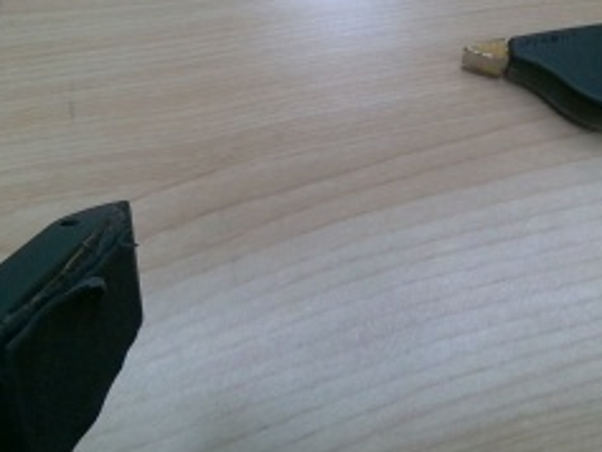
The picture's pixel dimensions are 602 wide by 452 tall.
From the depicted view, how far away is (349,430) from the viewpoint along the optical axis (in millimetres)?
130

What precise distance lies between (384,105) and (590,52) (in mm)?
66

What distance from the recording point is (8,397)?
0.065 metres

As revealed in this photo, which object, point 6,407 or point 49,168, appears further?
point 49,168

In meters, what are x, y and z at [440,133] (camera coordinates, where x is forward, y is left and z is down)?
(0.171, -0.044, -0.029)

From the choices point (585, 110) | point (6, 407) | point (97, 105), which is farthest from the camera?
point (97, 105)

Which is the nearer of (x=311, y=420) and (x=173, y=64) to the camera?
(x=311, y=420)

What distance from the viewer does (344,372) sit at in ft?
0.448

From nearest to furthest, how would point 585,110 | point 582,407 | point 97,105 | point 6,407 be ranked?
point 6,407 < point 582,407 < point 585,110 < point 97,105

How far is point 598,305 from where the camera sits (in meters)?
0.141

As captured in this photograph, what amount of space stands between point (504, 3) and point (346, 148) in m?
0.089

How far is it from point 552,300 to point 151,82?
14.2cm

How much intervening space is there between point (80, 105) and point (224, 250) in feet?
0.244

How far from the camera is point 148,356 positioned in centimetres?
14.1

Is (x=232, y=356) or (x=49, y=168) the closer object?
(x=232, y=356)

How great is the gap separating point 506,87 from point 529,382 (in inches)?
3.81

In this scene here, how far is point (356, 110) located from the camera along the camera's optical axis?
0.177m

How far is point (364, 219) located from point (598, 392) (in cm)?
7.3

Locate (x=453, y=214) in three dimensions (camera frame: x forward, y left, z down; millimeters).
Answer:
(157, -44, -3)

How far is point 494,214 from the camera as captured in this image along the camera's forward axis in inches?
6.14

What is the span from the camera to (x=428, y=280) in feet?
0.483

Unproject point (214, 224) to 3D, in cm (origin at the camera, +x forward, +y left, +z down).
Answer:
(15.8, 2.4, 0.0)

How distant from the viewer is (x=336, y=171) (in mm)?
166
